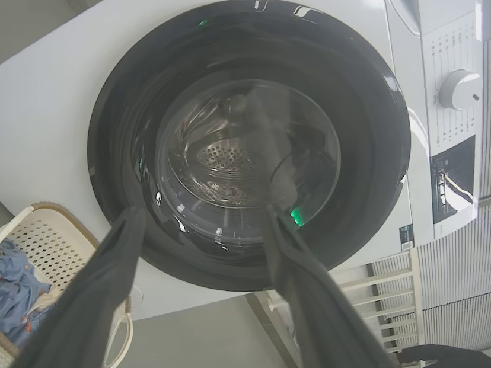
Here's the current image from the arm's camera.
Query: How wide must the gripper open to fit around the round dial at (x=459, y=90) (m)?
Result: Roughly 0.060 metres.
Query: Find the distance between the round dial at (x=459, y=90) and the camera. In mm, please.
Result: About 402 millimetres from the camera.
